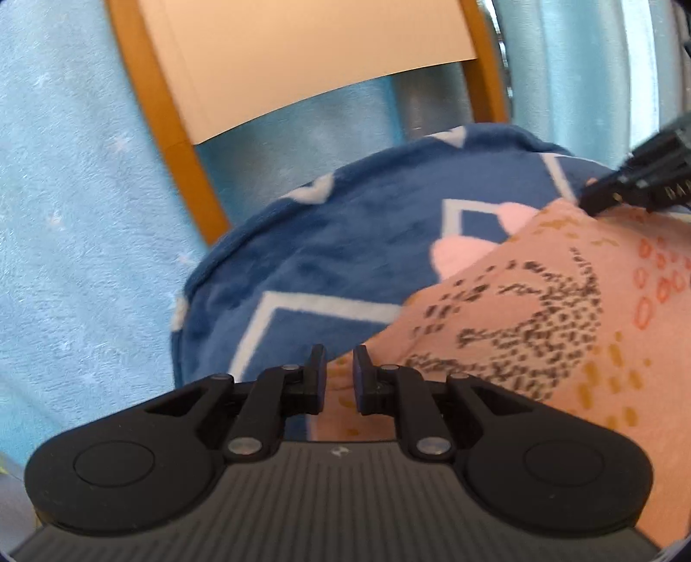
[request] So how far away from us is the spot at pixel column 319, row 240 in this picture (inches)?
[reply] I'd estimate 9.8 inches.
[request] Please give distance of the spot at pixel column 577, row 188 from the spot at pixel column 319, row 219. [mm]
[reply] Just about 237 millimeters.
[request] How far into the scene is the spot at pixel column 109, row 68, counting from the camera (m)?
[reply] Roughly 0.172 meters.
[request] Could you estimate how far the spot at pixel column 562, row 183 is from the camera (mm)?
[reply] 237 millimeters or so.
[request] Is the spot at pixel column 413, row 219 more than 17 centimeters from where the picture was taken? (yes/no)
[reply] Yes
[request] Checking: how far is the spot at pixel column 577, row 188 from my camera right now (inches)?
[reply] 8.9 inches or so.
